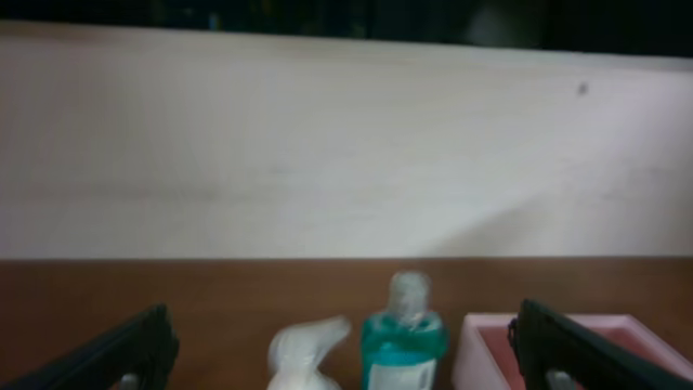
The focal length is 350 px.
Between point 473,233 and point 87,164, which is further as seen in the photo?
point 473,233

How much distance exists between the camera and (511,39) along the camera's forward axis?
0.574 m

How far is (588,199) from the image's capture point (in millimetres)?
681

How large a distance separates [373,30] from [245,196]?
1.131 ft

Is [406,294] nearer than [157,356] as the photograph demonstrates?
No

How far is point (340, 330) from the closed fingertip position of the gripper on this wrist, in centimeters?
16.2

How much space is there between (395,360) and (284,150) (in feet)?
1.284

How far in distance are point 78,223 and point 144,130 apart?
0.696 feet

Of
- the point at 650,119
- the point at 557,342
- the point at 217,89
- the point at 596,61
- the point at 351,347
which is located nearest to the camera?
the point at 557,342

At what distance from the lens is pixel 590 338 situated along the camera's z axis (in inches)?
2.77

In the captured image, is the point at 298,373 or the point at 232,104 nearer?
the point at 298,373

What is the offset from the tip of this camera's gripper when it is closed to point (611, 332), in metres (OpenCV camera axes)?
(0.302, 0.121, 0.301)

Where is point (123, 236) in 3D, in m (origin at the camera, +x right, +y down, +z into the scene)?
(-0.396, 0.072, 0.618)

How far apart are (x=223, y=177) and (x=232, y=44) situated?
0.211 m

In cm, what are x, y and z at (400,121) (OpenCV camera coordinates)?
(8.9, -12.5, 59.3)

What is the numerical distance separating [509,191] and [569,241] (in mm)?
184

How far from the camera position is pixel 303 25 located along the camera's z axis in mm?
538

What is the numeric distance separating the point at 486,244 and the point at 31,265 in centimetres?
81.9

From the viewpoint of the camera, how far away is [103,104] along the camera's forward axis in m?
0.543

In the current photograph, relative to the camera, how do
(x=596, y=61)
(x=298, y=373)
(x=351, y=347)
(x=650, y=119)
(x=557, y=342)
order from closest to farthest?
(x=557, y=342), (x=298, y=373), (x=351, y=347), (x=596, y=61), (x=650, y=119)

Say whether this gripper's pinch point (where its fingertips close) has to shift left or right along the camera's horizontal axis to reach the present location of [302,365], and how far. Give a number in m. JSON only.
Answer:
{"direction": "left", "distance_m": 0.027}

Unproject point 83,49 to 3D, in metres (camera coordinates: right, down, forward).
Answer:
(-0.391, -0.218, 0.516)

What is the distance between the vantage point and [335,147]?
0.597m

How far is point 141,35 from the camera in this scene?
516 mm

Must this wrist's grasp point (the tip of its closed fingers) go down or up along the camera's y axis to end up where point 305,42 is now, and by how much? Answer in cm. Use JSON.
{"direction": "up", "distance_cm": 27.0}

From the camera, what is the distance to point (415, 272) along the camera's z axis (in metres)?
0.638

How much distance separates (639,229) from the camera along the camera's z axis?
717mm
